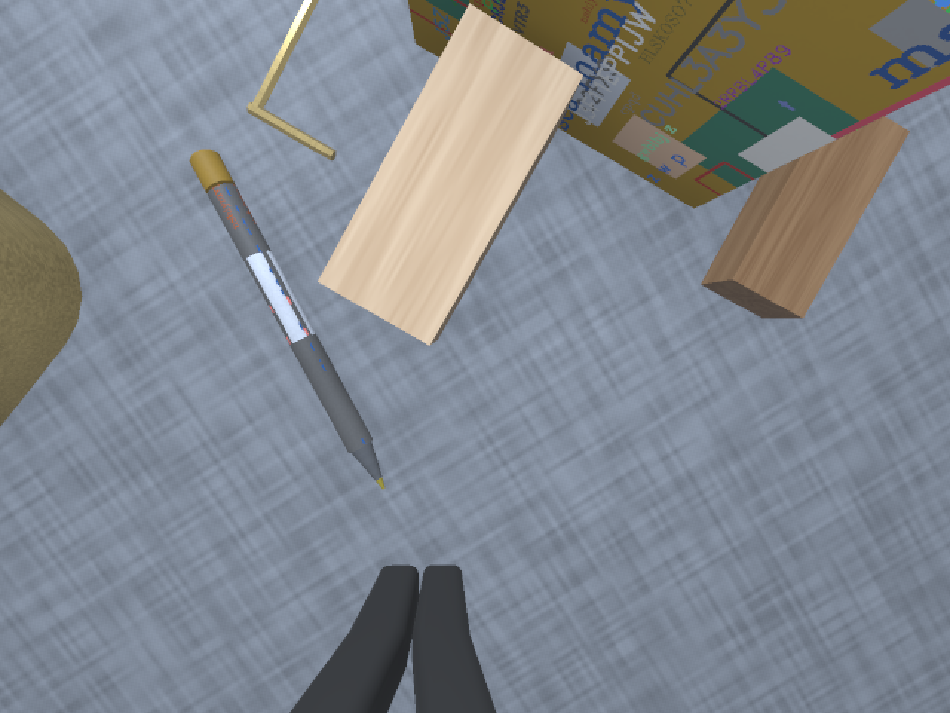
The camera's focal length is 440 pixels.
* **gripper-frame in-plane gripper move to the block located at (802, 223) (centimetres; count left and down as positive):** (-10.7, -8.6)
* **sideways offset of the spot at (159, 282) from fingertips (centimetres; use signs: + is left):** +8.9
* **in-hand camera vertical offset from the tool axis to the block located at (451, 177) (centimetres; use signs: + is down):** -9.3
* **lateral gap from the jaws to the pen located at (285, 308) (centimetres; positive means left):** +4.6
* **Cam view up-or-down from the tool axis for the hex key located at (272, 80):** up
* **the hex key located at (272, 80) depth along approach from the jaw tips (centimetres):** 5.2
* **hand lateral shift for the spot at (101, 63) (centimetres; count left as positive):** +10.3
* **distance, fingertips to the spot at (821, 239) (centimetres):** 14.5
